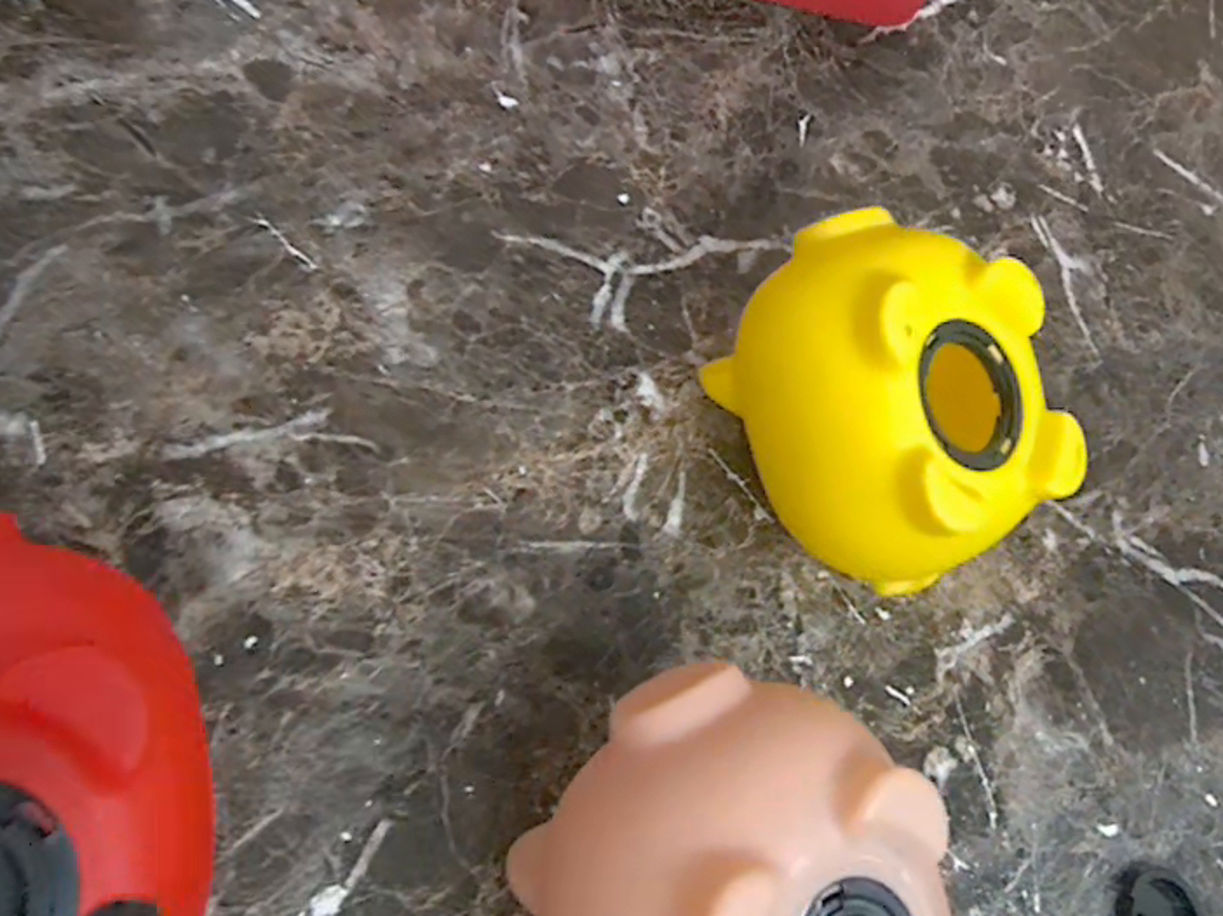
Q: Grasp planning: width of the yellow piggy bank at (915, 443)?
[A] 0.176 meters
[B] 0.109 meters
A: B
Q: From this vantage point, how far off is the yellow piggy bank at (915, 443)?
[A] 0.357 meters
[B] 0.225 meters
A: A
